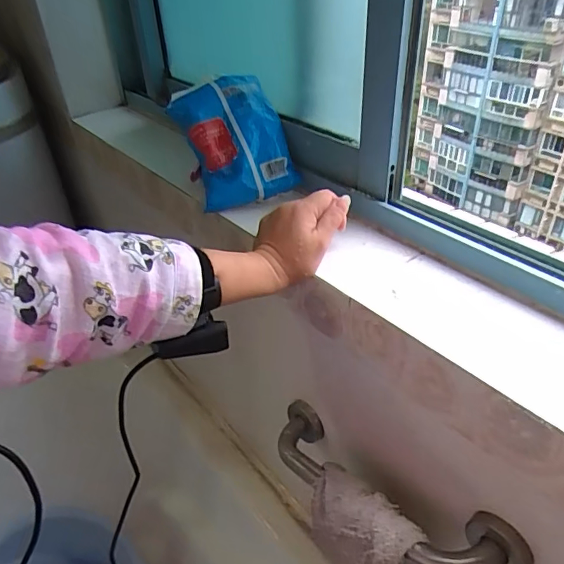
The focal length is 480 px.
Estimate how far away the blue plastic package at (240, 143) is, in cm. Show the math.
Edge pixels: (211, 79), (258, 201)
Real size ≈ 16.7 cm
Apparent size = sqrt((258 - 211)^2 + (201 - 79)^2) = 131 px
Distance = focal length * real size / apparent size = 480 * 16.7 / 131 = 61.2 cm
